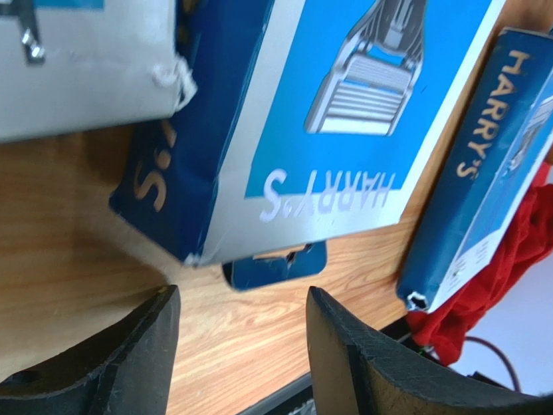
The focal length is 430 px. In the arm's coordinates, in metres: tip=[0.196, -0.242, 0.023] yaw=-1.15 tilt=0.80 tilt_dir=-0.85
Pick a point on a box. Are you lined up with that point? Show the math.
Box: pixel (280, 167)
Spot straight below the gripper: (205, 271)
Error right in the image ≈ -0.004 m
Error up in the image ≈ 0.059 m
Image right, in the arm's axes = (cos(yaw), sin(yaw)) = (cos(-1.15), sin(-1.15)) = (0.408, -0.913)
Image up, in the arm's axes = (-sin(yaw), cos(yaw)) = (0.913, 0.408)
Move = error right × image right + error up × image up = -0.004 × (0.408, -0.913) + 0.059 × (0.913, 0.408) = (0.052, 0.028) m
Goal = tip + move = (0.196, -0.242) + (0.052, 0.028) = (0.248, -0.214) m
Distance to move = √(0.052² + 0.028²) = 0.059 m
Lined up (within 0.02 m)? 0.059 ≥ 0.02, so no
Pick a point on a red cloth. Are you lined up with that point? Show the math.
Red cloth: pixel (490, 280)
Spot straight below the gripper: (205, 271)
Error right in the image ≈ 0.318 m
Error up in the image ≈ -0.180 m
Image right, in the arm's axes = (cos(yaw), sin(yaw)) = (cos(-1.15), sin(-1.15)) = (0.408, -0.913)
Image up, in the arm's axes = (-sin(yaw), cos(yaw)) = (0.913, 0.408)
Move = error right × image right + error up × image up = 0.318 × (0.408, -0.913) + (-0.180) × (0.913, 0.408) = (-0.035, -0.364) m
Goal = tip + move = (0.196, -0.242) + (-0.035, -0.364) = (0.161, -0.606) m
Distance to move = √((-0.035)² + (-0.364)²) = 0.366 m
Lined up (within 0.02 m)? 0.366 ≥ 0.02, so no
